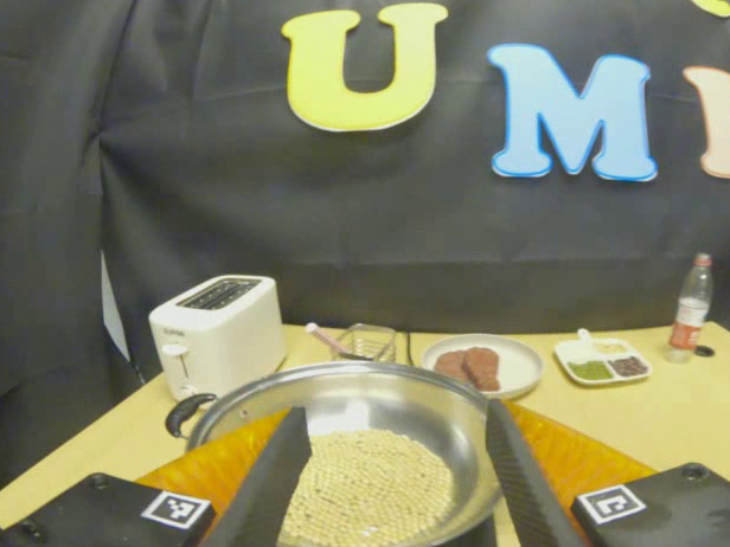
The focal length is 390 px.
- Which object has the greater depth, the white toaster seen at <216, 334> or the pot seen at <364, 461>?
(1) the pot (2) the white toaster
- 2
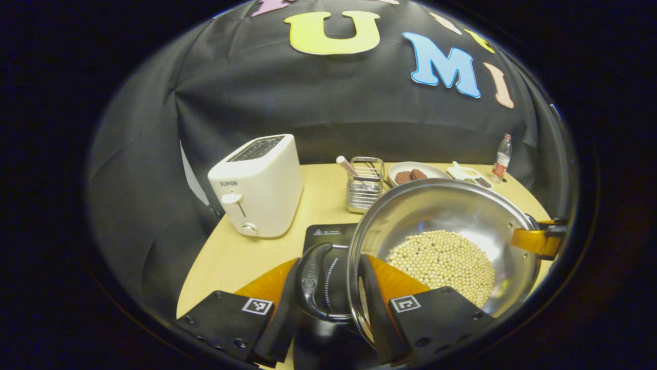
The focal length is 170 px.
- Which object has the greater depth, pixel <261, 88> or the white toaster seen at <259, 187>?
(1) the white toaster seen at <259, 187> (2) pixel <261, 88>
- 2
